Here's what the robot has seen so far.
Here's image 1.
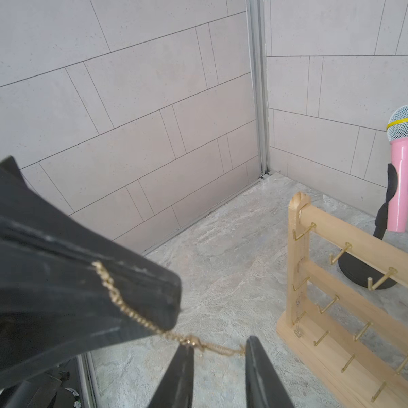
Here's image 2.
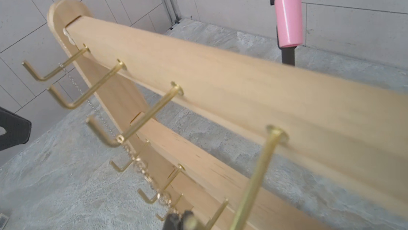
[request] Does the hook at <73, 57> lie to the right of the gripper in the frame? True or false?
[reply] False
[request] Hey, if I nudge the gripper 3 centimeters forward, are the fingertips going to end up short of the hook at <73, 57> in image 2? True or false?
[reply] True
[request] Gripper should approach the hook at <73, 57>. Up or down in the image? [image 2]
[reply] up
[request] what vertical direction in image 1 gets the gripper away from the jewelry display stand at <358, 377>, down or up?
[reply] up
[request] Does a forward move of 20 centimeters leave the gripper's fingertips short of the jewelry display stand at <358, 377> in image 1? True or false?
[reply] False
